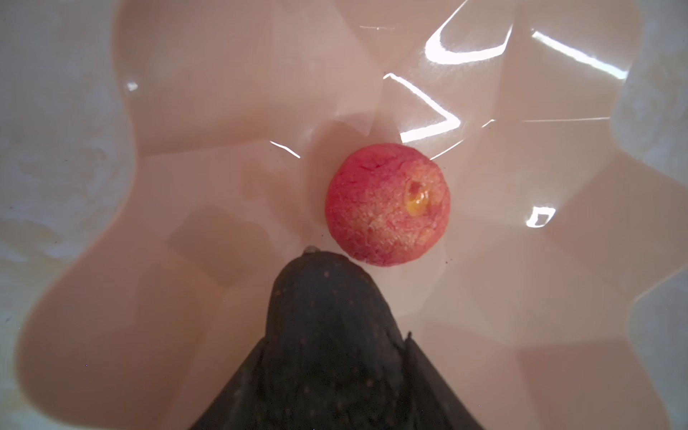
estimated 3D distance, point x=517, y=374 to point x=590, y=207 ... 0.09 m
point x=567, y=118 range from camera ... 0.13 m
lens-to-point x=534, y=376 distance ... 0.13 m
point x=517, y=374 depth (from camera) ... 0.13 m
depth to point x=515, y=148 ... 0.13 m
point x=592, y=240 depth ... 0.13 m
